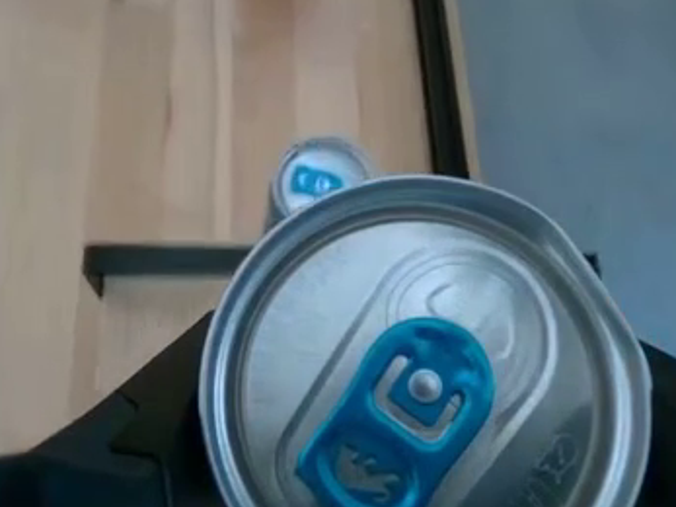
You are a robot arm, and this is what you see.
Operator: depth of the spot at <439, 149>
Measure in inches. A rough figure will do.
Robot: About 17 inches.
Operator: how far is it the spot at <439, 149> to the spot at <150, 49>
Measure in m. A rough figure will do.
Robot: About 0.21 meters.
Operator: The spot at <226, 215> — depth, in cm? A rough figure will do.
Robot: About 41 centimeters.
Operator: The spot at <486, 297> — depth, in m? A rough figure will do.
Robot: About 0.08 meters.
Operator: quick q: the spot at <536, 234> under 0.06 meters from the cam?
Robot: No.
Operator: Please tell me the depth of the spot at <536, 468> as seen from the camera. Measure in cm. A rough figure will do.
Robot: About 7 centimeters.
